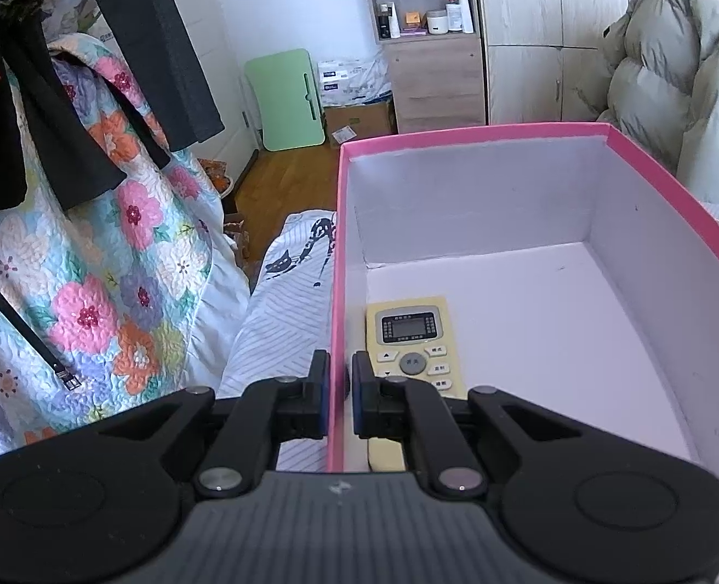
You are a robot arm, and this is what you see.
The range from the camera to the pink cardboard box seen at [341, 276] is 0.175 m.
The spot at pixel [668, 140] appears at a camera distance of 0.696 m.
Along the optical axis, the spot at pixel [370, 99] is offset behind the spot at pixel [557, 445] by 1.914 m.
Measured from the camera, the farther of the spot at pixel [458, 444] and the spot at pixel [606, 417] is the spot at pixel [606, 417].
